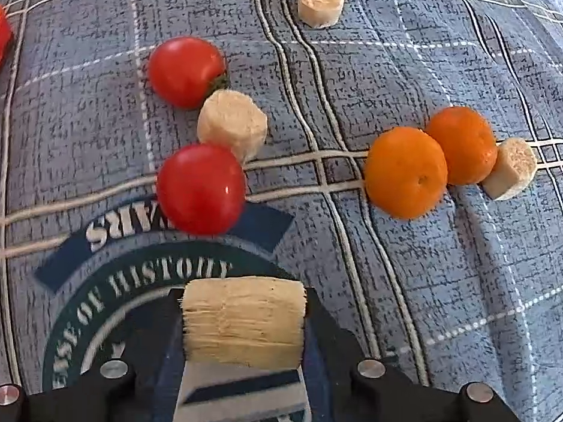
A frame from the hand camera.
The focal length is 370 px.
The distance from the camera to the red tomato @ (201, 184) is 12.3 cm.
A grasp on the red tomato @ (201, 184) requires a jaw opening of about 3.1 cm.
